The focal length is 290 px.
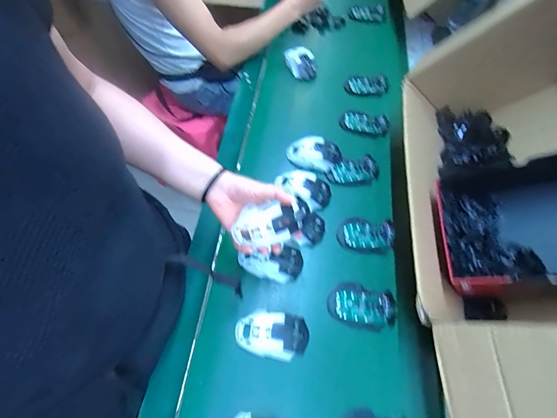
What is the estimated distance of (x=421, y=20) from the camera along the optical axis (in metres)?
0.963

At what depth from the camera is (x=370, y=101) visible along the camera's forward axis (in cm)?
75.4

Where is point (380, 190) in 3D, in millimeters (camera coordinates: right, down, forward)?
(221, -39, 635)

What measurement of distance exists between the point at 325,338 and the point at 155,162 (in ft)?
1.296

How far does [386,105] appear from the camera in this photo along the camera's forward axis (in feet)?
2.397

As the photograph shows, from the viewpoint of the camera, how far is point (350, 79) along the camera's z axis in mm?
789

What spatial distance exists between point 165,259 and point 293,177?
1.065 ft

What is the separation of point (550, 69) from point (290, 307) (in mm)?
756

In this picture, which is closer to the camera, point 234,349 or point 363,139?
point 234,349

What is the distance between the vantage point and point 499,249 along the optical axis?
473 mm

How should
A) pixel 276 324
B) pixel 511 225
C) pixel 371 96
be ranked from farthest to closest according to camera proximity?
pixel 371 96
pixel 511 225
pixel 276 324

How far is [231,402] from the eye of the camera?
1.653 ft

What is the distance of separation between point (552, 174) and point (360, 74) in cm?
52.4

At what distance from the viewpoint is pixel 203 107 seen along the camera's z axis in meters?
1.041

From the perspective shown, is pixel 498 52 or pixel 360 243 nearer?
pixel 360 243

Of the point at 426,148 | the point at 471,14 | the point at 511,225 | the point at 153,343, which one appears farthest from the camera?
the point at 471,14

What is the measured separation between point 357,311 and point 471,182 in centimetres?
29.6

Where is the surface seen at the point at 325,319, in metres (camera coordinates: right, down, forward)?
(0.082, 0.192, 0.509)

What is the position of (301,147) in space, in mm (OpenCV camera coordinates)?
(50, -135, 644)

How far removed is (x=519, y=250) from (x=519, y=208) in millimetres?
86

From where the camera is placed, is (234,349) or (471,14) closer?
(234,349)

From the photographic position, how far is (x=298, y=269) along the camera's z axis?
52.8 cm

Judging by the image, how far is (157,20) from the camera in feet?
2.605
